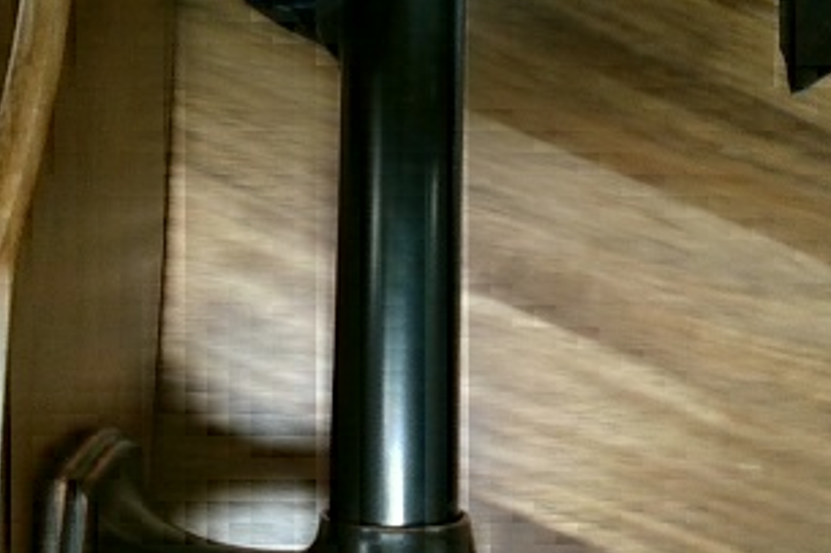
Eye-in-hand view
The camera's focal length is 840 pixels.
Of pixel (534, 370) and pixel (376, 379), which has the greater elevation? pixel (376, 379)
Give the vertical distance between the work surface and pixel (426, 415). 0.073 m
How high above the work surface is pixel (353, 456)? 0.072 m
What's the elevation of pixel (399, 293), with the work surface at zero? 0.073 m
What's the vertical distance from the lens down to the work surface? 0.206 m
